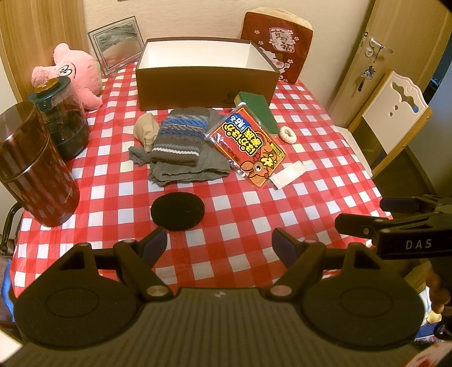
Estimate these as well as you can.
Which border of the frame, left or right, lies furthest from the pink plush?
right

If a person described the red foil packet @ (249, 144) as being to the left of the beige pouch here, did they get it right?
no

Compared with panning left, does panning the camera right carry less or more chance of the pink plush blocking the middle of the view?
less

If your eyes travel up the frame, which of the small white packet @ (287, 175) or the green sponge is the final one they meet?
the green sponge

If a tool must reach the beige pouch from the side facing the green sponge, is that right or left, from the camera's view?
right

